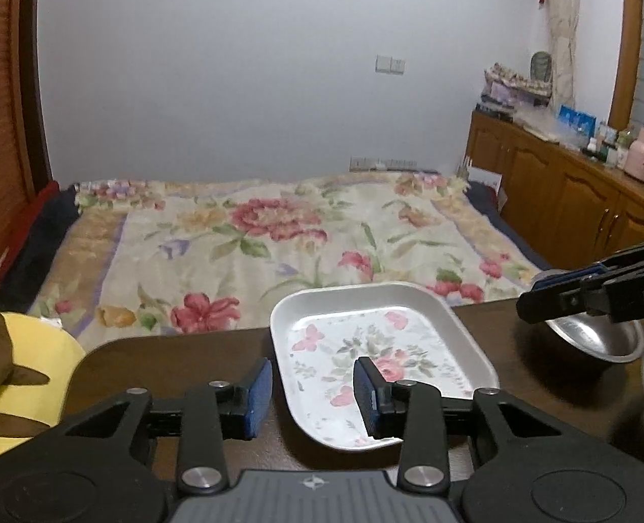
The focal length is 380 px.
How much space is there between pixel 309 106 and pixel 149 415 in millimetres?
1977

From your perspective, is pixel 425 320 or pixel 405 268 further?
pixel 405 268

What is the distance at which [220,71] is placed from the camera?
1654mm

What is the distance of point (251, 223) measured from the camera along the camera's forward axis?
39.99 inches

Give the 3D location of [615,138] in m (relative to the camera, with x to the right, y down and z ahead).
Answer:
(1.442, -0.630, 1.364)

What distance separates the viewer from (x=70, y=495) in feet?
0.145

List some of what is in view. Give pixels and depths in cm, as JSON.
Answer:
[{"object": "floral cover", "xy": [273, 243], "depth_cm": 92.8}, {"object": "dark table", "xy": [171, 364], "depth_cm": 25.5}, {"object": "wooden sideboard", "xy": [581, 202], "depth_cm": 133.5}]

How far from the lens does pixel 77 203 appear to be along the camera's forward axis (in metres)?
0.961

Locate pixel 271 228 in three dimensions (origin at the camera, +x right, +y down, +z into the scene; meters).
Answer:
(-0.134, -0.088, 0.999)

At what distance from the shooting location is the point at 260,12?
1.537m

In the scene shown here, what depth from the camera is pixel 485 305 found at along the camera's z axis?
1.130ft

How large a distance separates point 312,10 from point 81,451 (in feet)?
6.582

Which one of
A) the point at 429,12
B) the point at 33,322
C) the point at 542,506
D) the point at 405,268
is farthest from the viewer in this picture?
the point at 429,12

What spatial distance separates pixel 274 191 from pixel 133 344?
1.017m

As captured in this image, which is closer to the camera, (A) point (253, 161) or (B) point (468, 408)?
(B) point (468, 408)

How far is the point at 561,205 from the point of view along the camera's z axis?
1.452 metres

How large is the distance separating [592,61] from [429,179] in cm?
133.2

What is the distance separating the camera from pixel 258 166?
197.2 cm
